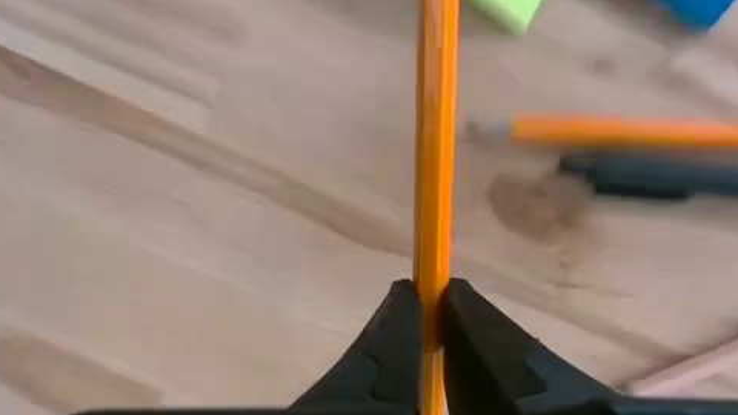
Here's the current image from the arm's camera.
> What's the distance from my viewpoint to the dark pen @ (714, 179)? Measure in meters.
0.153
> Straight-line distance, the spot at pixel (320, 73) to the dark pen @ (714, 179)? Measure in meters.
0.129
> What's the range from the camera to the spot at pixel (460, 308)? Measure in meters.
0.088
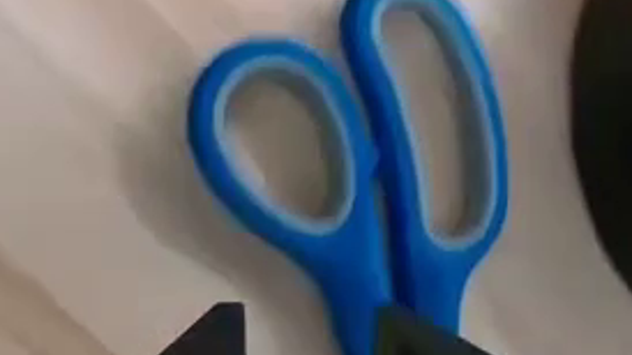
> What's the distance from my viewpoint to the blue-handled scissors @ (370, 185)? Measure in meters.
0.179
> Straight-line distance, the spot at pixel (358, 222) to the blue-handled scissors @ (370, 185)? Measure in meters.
0.010
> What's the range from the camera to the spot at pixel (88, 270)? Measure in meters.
0.160
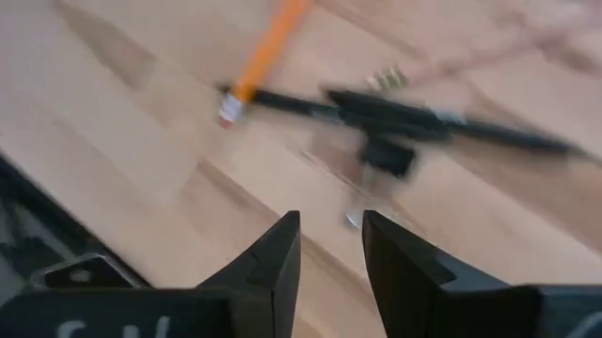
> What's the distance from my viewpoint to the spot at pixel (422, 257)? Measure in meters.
0.069
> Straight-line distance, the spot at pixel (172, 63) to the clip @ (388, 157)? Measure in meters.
0.162
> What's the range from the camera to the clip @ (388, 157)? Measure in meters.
0.181
